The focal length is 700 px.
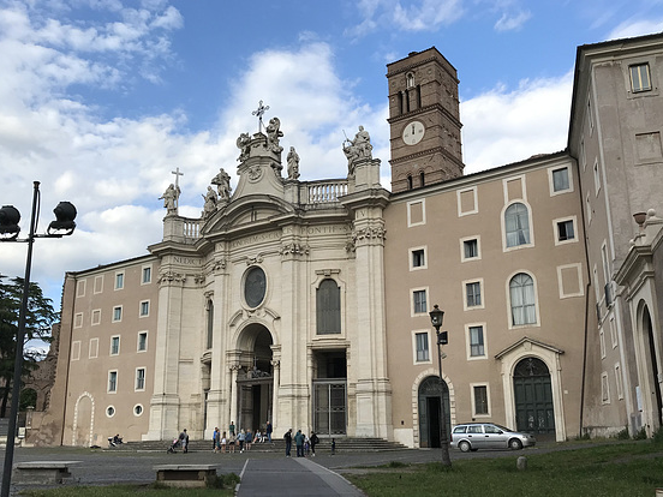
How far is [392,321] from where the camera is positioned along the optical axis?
38.1 meters

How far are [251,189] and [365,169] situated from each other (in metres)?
8.15

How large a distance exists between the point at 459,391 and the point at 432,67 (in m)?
36.8

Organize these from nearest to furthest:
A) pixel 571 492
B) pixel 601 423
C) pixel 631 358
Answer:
1. pixel 571 492
2. pixel 631 358
3. pixel 601 423

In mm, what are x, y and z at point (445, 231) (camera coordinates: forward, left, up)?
(37252, -6050, 928)

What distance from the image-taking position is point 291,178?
143ft

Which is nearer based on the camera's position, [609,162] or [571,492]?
[571,492]

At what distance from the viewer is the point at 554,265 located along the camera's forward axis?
3339 cm

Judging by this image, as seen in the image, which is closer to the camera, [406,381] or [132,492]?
[132,492]

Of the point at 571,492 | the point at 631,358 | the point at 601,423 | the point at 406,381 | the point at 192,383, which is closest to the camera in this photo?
the point at 571,492

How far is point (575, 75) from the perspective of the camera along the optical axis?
27.6m

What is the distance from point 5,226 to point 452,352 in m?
27.0

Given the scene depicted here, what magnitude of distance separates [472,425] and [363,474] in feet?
43.2

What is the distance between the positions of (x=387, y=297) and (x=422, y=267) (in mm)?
2635

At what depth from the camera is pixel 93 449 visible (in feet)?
152

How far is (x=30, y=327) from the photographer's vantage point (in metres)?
59.4

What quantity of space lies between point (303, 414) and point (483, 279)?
1257cm

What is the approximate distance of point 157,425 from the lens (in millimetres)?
45118

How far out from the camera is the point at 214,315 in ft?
146

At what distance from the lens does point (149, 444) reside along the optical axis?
43462 mm

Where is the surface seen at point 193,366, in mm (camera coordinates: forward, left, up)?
(46910, 9193, -7910)

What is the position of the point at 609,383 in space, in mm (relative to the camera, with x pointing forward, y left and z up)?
(28027, -11176, -5431)

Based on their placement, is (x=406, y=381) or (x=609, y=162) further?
(x=406, y=381)
